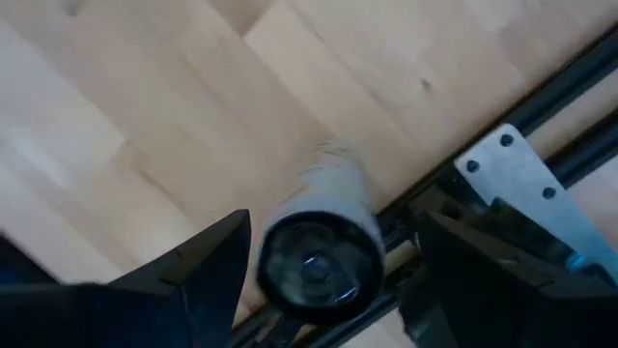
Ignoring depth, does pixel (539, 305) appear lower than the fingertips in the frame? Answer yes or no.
Yes.
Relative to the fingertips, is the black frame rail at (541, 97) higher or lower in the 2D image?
The black frame rail at (541, 97) is higher in the 2D image.
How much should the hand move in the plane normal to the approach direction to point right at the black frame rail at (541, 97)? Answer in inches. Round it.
The gripper should go 6 inches to the right and 1 inch up.
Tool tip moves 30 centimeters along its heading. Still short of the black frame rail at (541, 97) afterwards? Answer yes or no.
no
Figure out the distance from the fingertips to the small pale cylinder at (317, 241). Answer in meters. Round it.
Something like 0.02 meters.
